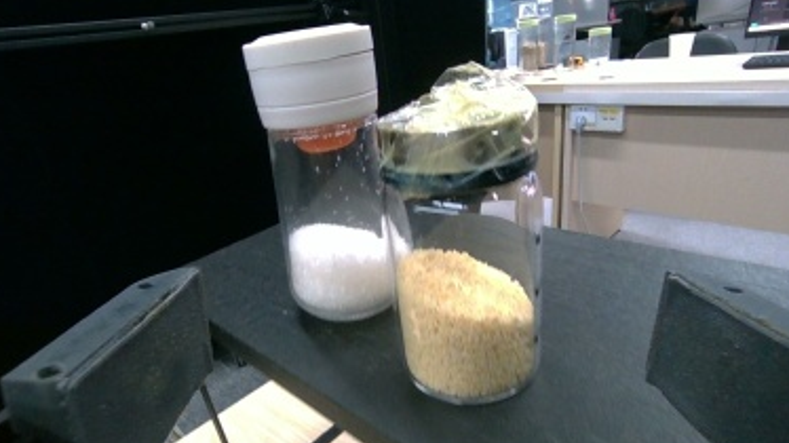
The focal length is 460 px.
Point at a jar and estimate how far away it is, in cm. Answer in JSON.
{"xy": [311, 66], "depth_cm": 18.8}
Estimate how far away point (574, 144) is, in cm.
161.3
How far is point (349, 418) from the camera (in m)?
0.187
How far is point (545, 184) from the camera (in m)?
1.746
